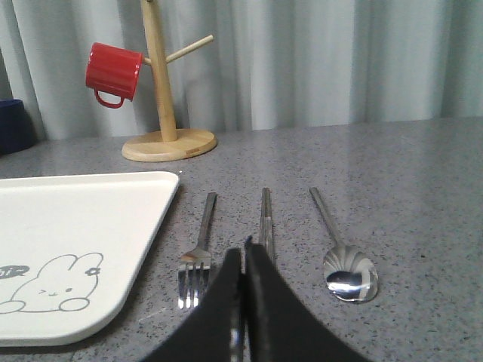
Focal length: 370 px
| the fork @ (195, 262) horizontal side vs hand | left |
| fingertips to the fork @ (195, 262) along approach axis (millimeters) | 135 |
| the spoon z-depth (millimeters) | 265 |
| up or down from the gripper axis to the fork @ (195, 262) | down |
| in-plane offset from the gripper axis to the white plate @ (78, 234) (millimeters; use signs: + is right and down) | -157, 108 |
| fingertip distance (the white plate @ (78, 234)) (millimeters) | 284 |
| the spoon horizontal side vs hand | right |
